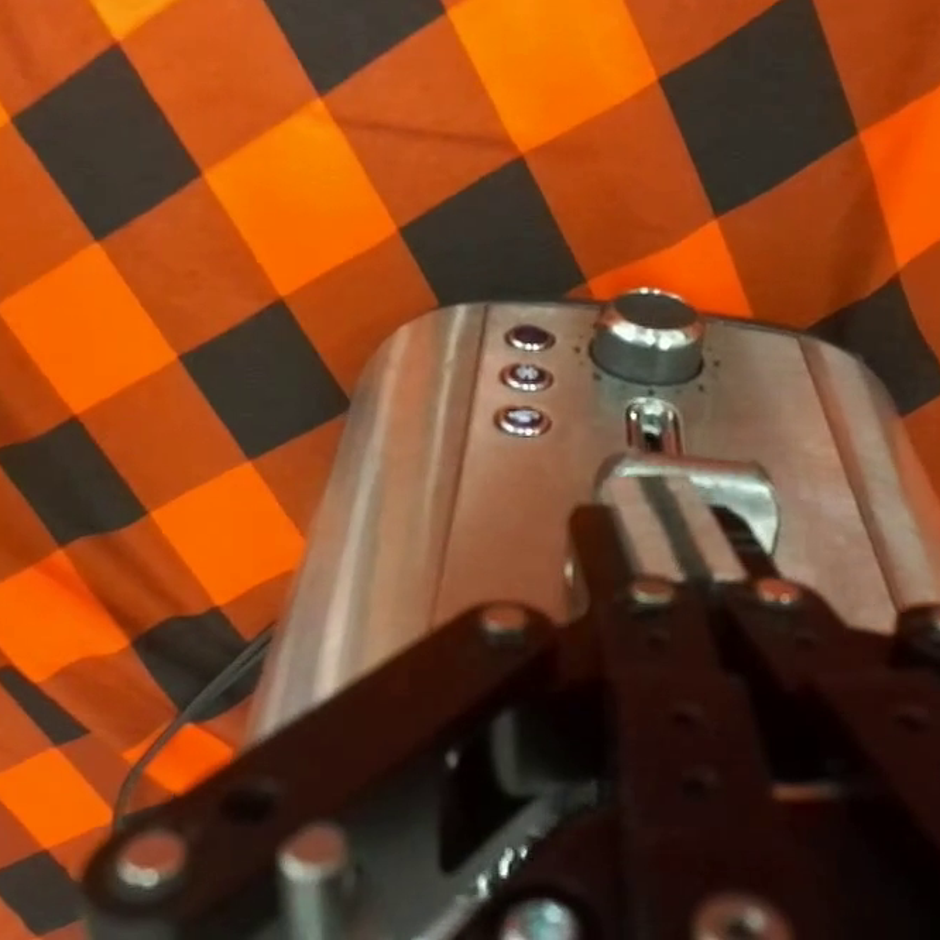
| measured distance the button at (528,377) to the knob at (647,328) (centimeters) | 3.0 |
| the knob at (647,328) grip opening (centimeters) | 2.5 |
